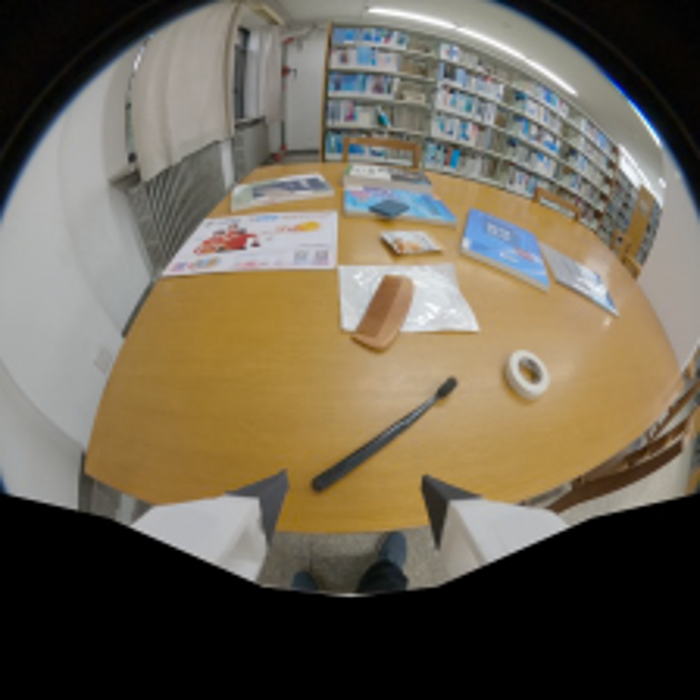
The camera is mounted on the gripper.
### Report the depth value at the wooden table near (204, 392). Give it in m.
Estimated at 0.262 meters.

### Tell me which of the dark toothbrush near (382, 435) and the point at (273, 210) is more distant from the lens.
I'd go with the point at (273, 210).

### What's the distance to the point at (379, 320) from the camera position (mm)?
It's 330 millimeters away.

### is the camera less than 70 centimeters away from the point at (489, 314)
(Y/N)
Y

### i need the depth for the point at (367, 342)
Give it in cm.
Depth: 30.9 centimeters.

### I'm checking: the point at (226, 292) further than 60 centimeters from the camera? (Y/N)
N

